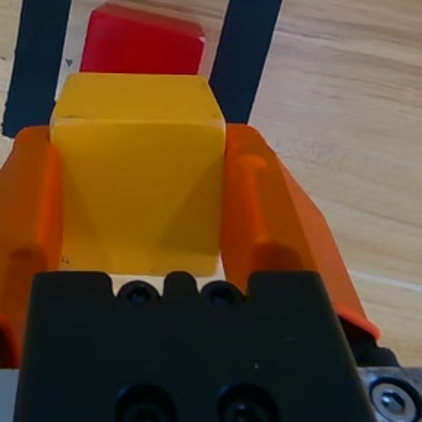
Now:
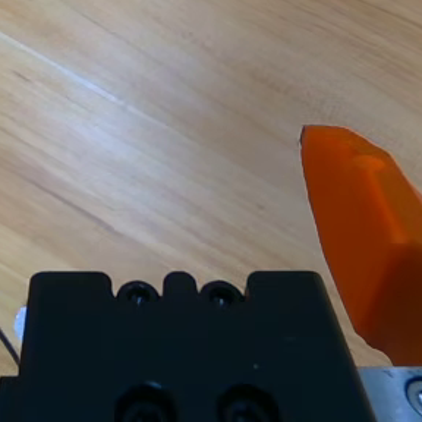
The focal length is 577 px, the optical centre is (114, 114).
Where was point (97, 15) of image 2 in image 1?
[385, 208]
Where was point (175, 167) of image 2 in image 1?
out of view
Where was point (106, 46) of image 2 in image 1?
[403, 238]
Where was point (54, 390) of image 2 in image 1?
on the gripper
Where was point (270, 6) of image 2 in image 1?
out of view
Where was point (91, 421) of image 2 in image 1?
on the gripper
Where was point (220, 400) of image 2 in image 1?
on the gripper
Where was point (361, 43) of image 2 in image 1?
out of view
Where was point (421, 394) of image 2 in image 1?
on the gripper
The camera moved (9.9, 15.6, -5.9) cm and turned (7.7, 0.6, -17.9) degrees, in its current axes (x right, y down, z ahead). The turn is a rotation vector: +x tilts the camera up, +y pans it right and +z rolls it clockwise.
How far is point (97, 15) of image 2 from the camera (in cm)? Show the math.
Match in image 1: (385, 208)
Lens distortion: small
Corrected for the turn = (385, 208) rotated by (-7.7, -0.6, 17.9) degrees = (333, 370)
Disparity in y = 370 - 15 = 355 px
Pixels from centre = 370 - 114 = 256 px
Depth = (focal length * move down - pixels from centre * move ahead) / disparity = (577 * 15.6 - 256 * (-5.9)) / 355 = (9001.2 - (-1510.4)) / 355 = 10511.6 / 355 = 29.6 cm
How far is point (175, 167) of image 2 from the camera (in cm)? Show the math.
Match in image 1: out of view, so can't triangulate
Estimated depth: about 29.5 cm
